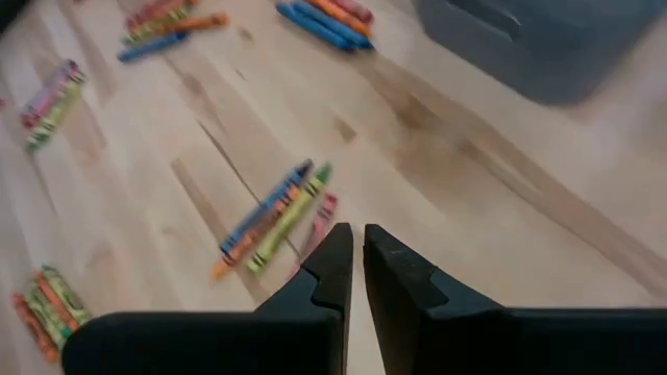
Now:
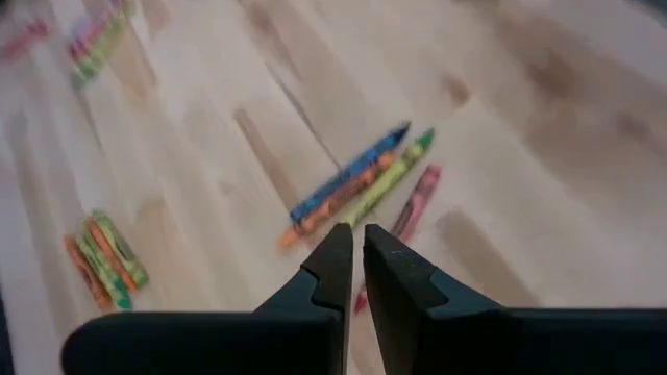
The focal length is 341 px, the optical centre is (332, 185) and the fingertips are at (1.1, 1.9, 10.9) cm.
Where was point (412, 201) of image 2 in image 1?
[316, 225]
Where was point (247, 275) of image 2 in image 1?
[185, 306]
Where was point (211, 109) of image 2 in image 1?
[152, 163]
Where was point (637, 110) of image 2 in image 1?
[472, 137]
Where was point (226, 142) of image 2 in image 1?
[166, 190]
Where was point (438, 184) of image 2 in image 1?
[336, 209]
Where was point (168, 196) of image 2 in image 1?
[115, 245]
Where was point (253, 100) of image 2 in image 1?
[187, 151]
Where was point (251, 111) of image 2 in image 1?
[185, 161]
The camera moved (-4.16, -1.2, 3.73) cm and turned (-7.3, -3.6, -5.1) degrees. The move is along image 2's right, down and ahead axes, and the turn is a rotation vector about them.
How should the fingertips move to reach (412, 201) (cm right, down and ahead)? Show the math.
Match in image 1: (316, 225)
Lens distortion: small
Without the rotation = (316, 225) rotated by (7.3, 3.6, 5.1) degrees = (336, 181)
Parallax in x = 336 - 412 = -76 px
Pixels from centre = 336 - 332 = 4 px
Depth = (focal length × move right - pixels from centre × move ahead) / parallax = (341 × (-4.16) - 4 × 3.73) / (-76) = (-1418.56 - 14.92) / (-76) = -1433.48 / (-76) = 18.9 cm
Right of the camera = (x - centre x) × depth / focal length = (412 - 332) × 18.9 / 341 = 4.4 cm
Down from the camera = (y - centre y) × depth / focal length = (201 - 185) × 18.9 / 341 = 0.9 cm
From the fingertips = (right, down, depth) - fingertips = (4.4, 0.9, 18.9) - (1.1, 1.9, 10.9) = (3.3, -1.0, 8.0) cm
Is that point where the fingertips would close? no
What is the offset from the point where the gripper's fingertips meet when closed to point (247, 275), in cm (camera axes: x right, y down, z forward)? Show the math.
Match in image 1: (185, 306)
Lens distortion: small
Without the rotation = (185, 306) rotated by (7.3, 3.6, 5.1) degrees = (206, 245)
Parallax in x = 206 - 247 = -41 px
Pixels from centre = 206 - 332 = -126 px
Depth = (focal length × move right - pixels from centre × move ahead) / parallax = (341 × (-4.16) - (-126) × 3.73) / (-41) = (-1418.56 - (-469.98)) / (-41) = -948.58 / (-41) = 23.1 cm
Right of the camera = (x - centre x) × depth / focal length = (247 - 332) × 23.1 / 341 = -5.8 cm
Down from the camera = (y - centre y) × depth / focal length = (275 - 185) × 23.1 / 341 = 6.1 cm
From the fingertips = (right, down, depth) - fingertips = (-5.8, 6.1, 23.1) - (1.1, 1.9, 10.9) = (-6.9, 4.2, 12.2) cm
Is that point where the fingertips would close? no
